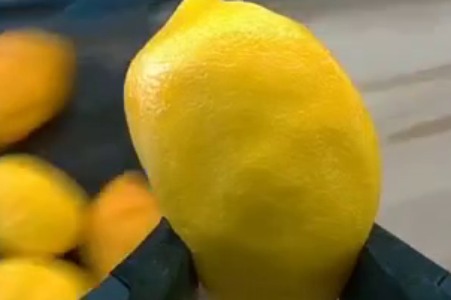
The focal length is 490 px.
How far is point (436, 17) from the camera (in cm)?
42.5
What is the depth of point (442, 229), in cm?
35.9
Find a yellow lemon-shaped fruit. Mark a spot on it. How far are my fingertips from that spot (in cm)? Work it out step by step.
Where the fingertips would meet: at (267, 239), depth: about 11.0 cm
Yellow lemon-shaped fruit: at (251, 123), depth: about 8.1 cm
Forward = object depth - fingertip depth = 8.1 - 11.0 = -2.9 cm
Right of the fingertips: about -0.5 cm
Down from the fingertips: about -2.4 cm
Total distance = sqrt(forward^2 + right^2 + down^2) = sqrt((-2.9)^2 + (-0.5)^2 + (-2.4)^2) = 3.8 cm
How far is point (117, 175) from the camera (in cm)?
31.4
